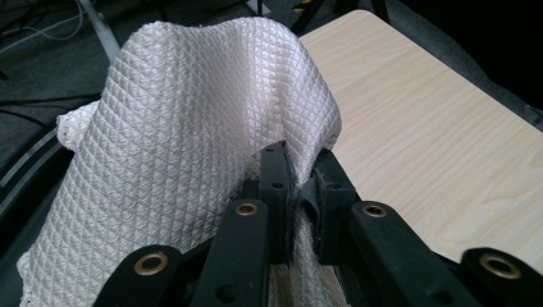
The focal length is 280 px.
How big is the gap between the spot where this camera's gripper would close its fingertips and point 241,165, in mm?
24

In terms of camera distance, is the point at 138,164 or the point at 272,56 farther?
the point at 272,56

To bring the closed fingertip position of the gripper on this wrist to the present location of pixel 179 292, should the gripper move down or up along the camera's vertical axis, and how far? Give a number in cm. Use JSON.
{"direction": "down", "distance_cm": 2.1}

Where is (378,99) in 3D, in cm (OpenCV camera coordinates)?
(15.1, -7.7, 39.0)

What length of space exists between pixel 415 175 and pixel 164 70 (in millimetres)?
323

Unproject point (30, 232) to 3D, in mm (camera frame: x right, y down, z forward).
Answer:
(-269, 88, 308)

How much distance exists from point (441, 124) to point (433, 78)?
0.271ft

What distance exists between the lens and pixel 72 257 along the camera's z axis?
0.290 feet

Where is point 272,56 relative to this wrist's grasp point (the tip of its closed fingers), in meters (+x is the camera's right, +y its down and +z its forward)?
(-0.009, -0.050, 0.009)

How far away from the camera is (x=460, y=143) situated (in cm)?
35.4

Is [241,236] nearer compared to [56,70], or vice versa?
[241,236]

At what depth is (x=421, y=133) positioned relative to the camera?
0.362 meters

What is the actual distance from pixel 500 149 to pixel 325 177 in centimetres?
38.1

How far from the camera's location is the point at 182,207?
0.097 meters

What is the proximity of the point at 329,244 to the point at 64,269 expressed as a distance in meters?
0.084

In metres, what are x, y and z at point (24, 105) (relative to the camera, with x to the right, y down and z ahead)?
(-1.062, -0.209, 1.190)

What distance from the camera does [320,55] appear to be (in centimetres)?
43.4

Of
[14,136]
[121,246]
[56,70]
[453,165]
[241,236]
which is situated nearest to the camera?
[241,236]

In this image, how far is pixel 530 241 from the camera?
0.969 ft

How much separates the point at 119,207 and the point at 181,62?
0.177ft

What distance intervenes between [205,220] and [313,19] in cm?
147.0

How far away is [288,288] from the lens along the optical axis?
0.273 feet

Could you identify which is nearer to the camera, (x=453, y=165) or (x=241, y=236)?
(x=241, y=236)

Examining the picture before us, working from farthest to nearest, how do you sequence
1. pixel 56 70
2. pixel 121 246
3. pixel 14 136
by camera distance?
pixel 56 70 → pixel 14 136 → pixel 121 246

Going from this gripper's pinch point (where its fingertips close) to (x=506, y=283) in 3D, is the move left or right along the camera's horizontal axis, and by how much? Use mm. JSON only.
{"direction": "right", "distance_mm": 35}

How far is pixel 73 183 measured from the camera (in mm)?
92

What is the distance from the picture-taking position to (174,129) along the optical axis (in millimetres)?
96
